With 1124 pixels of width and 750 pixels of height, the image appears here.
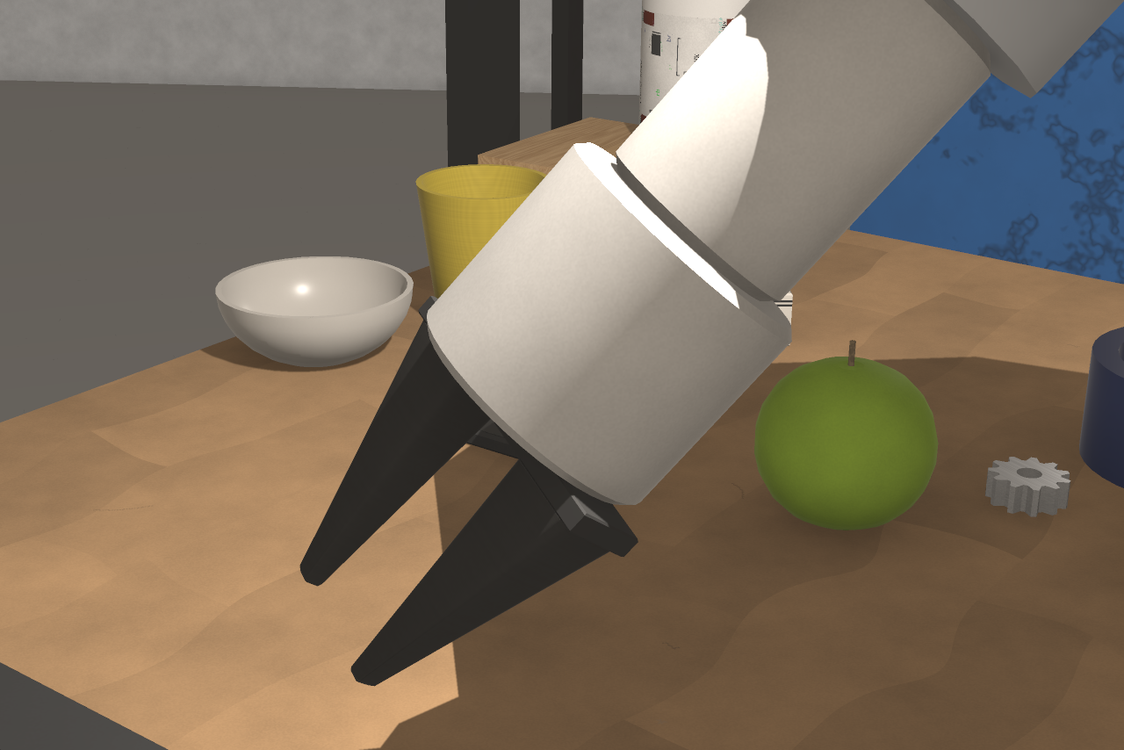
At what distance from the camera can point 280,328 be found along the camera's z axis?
809 mm

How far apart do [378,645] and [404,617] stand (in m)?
0.011

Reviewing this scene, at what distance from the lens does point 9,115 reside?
4094 millimetres

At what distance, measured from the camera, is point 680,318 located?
0.372 meters

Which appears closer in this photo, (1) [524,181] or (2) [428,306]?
(2) [428,306]

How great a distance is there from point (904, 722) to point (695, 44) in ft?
1.610

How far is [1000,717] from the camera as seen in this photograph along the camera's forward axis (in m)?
0.554

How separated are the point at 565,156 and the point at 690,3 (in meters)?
0.562

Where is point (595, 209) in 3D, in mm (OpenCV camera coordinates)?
(8, -37, 375)

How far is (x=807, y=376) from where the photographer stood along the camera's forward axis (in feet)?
2.177

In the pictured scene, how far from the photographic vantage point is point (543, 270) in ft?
1.242

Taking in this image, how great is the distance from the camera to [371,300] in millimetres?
888

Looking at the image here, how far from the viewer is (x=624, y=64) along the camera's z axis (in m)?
4.345

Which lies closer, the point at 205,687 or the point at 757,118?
the point at 757,118

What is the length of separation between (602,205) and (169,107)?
3991mm

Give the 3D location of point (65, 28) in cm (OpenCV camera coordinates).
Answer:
(-130.6, -91.1, 441.8)

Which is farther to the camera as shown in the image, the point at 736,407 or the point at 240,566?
the point at 736,407
